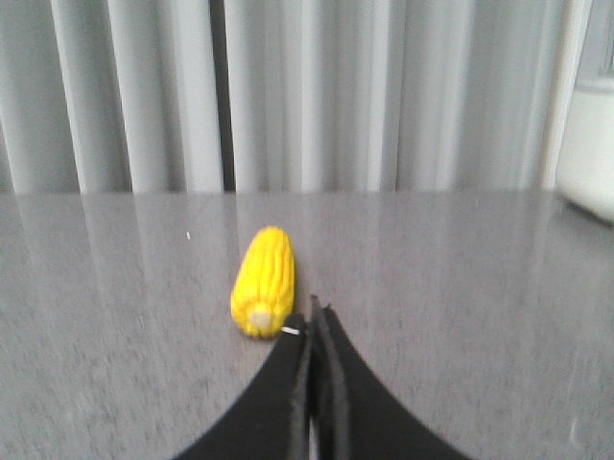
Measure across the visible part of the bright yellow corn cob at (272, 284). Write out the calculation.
Actual span: about 5.1 cm
Endpoints: (239, 273), (294, 292)
Span in pixels = sqrt((294 - 239)^2 + (292 - 273)^2) = 58 px
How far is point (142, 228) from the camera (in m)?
0.640
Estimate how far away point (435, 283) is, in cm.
47.6
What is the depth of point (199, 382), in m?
0.334
